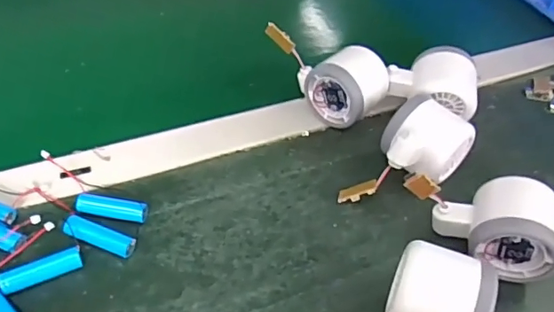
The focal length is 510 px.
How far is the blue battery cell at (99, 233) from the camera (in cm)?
36.0
